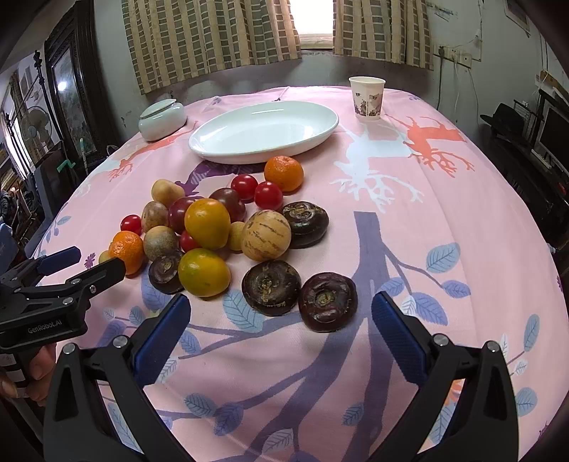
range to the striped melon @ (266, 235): 15.4 centimetres
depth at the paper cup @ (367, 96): 32.5 centimetres
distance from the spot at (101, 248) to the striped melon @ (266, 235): 25.1 centimetres
